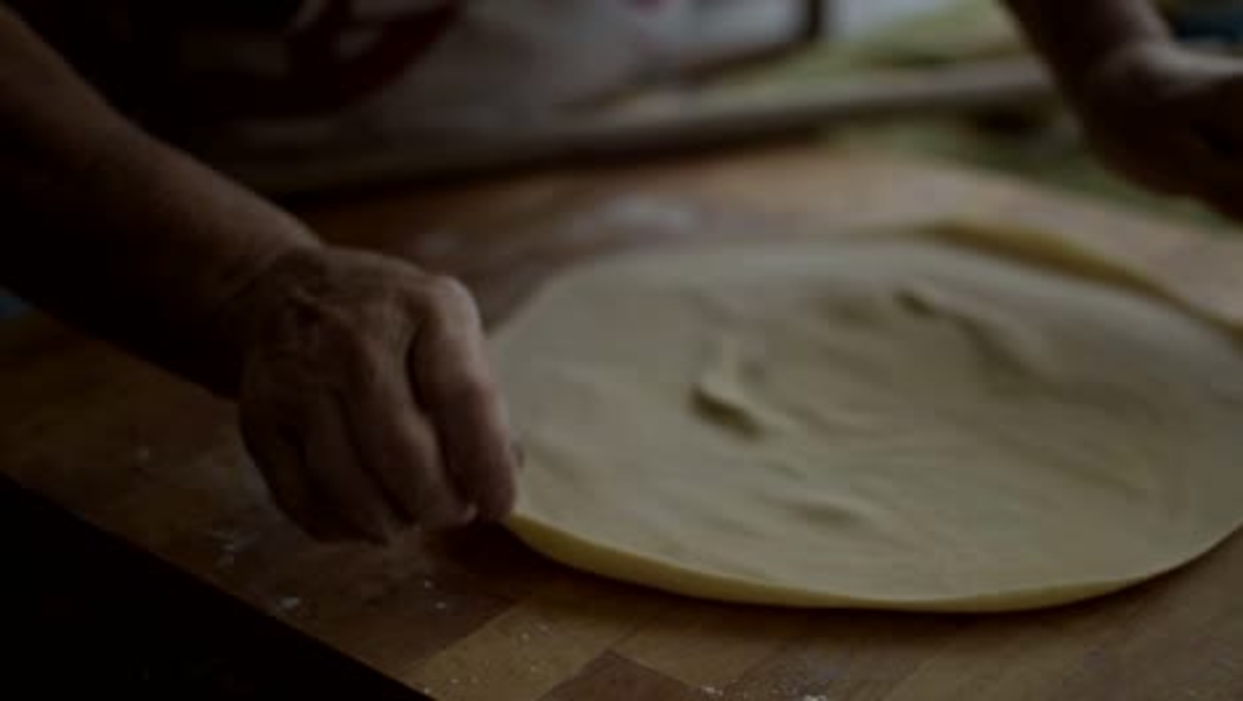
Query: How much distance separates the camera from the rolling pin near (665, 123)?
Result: Around 1.33 m.
